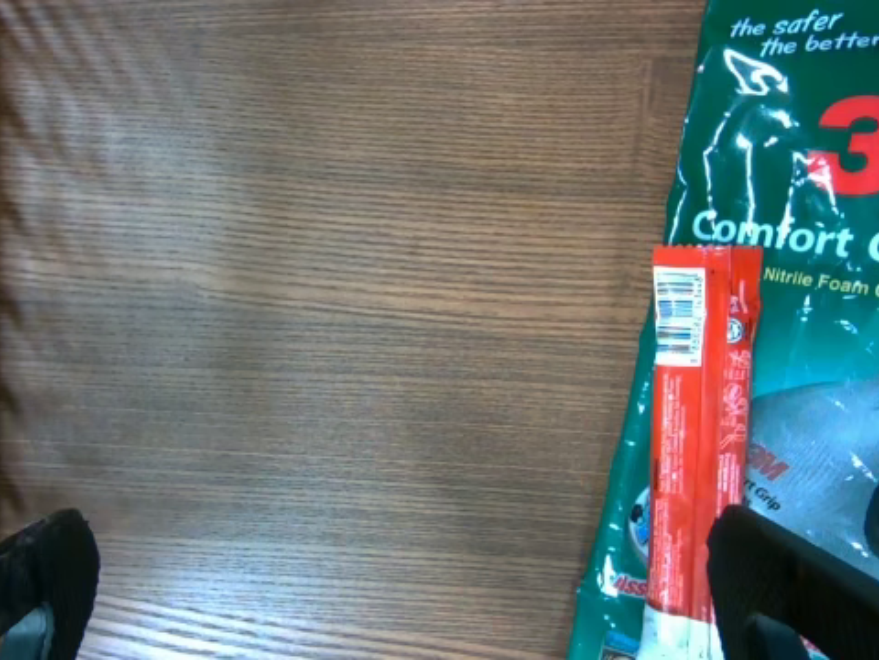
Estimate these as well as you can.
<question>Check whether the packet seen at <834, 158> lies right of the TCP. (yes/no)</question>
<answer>Yes.</answer>
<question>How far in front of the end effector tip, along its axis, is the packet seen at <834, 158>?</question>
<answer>About 4.5 in, forward only.</answer>
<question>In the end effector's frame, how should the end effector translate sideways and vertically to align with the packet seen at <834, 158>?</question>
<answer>You'd move 5.2 in to the right and 1.6 in up.</answer>
